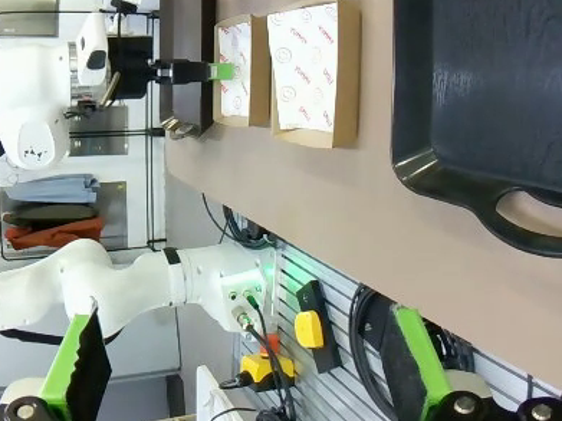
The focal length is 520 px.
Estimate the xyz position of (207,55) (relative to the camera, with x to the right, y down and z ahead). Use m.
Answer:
(-0.116, -0.249, 0.805)

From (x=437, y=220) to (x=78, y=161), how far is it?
3866 mm

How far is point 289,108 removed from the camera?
55.7 cm

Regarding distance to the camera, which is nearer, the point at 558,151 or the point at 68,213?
the point at 558,151

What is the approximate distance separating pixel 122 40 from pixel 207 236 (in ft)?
9.364

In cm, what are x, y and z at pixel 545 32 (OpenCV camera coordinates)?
(16.6, -10.7, 28.3)

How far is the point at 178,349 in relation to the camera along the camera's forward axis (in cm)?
443.8

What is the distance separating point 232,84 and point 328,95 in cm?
27.4

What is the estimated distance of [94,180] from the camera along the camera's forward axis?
154.99 inches

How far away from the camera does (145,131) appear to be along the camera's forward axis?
4.022 m

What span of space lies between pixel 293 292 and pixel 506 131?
64.3cm

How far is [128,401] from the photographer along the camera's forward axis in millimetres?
4329

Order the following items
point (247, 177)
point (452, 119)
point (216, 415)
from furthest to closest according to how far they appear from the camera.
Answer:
1. point (216, 415)
2. point (247, 177)
3. point (452, 119)

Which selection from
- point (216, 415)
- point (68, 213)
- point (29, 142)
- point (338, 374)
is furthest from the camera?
point (68, 213)

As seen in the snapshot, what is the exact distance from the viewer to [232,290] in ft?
3.272

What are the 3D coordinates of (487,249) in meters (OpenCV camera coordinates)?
(0.147, 0.029, 0.352)

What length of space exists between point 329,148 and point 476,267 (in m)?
0.187

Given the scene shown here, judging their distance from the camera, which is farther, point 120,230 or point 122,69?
point 120,230

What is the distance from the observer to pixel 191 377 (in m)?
4.068

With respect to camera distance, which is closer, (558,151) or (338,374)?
(558,151)

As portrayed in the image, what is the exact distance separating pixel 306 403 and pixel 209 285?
11.41 inches

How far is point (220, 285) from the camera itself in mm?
991

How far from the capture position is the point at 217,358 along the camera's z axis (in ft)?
11.107
